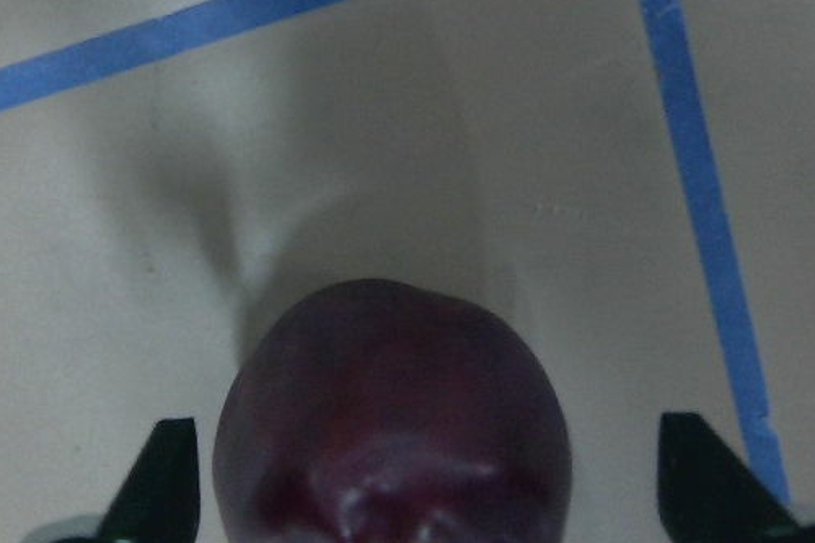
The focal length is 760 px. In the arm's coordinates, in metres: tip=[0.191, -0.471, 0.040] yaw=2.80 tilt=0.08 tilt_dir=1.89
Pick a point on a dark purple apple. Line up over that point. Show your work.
Dark purple apple: pixel (390, 419)
Spot straight below the gripper: (423, 432)
Error right in the image: about -0.008 m
Error up in the image: about 0.013 m
Image right, in the arm's axes = (cos(yaw), sin(yaw)) = (cos(2.80), sin(2.80)) = (-0.942, 0.335)
Image up, in the arm's axes = (-sin(yaw), cos(yaw)) = (-0.335, -0.942)
Move = error right * image right + error up * image up = -0.008 * (-0.942, 0.335) + 0.013 * (-0.335, -0.942) = (0.003, -0.015) m
Goal = tip + move = (0.191, -0.471) + (0.003, -0.015) = (0.194, -0.486) m
Distance to move = sqrt(0.003^2 + (-0.015)^2) = 0.015 m
Already lined up (within 0.02 m)? 0.015 < 0.02, so yes
